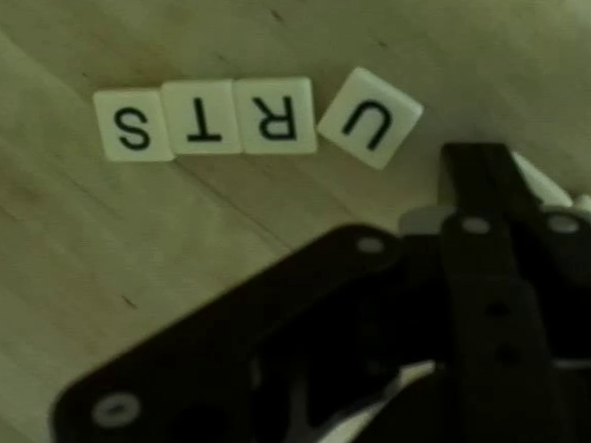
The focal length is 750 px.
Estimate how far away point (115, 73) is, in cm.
18.8
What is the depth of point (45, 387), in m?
0.234
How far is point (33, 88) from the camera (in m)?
0.195
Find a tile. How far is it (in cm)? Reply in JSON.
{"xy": [372, 116], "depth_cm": 17.3}
